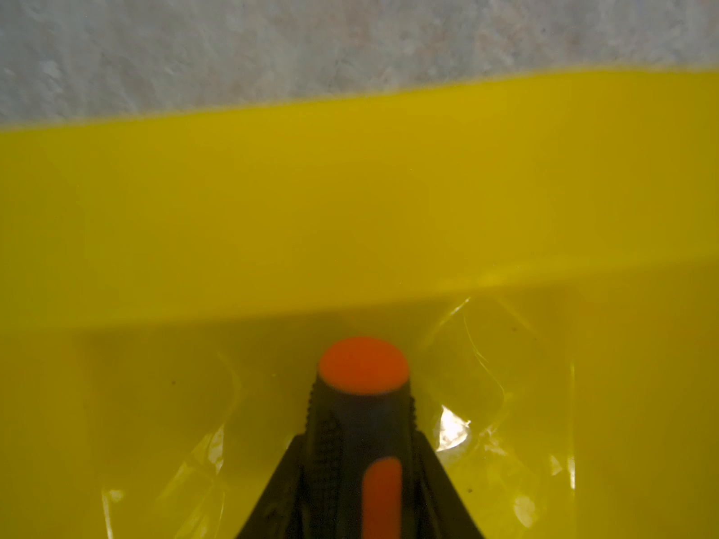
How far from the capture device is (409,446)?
71mm

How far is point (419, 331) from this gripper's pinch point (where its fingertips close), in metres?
0.040

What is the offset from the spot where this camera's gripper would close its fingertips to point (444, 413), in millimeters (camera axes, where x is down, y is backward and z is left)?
(-5, -12, -31)

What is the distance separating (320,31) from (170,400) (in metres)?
0.123

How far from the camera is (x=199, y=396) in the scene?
0.102m

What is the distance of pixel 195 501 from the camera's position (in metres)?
0.107

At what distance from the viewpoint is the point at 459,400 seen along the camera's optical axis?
105 mm

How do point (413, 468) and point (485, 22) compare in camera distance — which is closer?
point (413, 468)

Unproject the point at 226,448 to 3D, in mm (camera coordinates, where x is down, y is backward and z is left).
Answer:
(59, -105, 47)

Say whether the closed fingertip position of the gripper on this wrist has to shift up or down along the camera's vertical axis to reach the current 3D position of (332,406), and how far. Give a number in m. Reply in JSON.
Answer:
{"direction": "up", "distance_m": 0.022}

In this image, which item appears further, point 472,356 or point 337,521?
point 472,356

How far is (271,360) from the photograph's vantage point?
0.332 ft

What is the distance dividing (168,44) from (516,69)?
109 millimetres

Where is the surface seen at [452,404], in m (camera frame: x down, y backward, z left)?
(0.044, -0.105, -0.032)

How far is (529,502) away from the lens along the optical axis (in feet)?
0.355

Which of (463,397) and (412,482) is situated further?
(463,397)

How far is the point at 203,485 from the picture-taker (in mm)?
107

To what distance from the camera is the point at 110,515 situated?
96mm

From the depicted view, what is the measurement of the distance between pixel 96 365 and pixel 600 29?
0.607ft

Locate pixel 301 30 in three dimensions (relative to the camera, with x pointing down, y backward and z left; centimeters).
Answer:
(-7.0, -9.5, 1.8)

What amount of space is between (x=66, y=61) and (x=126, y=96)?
0.021 m

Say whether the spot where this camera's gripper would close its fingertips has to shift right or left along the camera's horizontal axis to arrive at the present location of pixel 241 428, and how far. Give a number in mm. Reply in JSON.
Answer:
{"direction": "left", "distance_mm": 40}

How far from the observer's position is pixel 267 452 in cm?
10.6

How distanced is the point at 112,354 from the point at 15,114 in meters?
0.077

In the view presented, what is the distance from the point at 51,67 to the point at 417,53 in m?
0.115
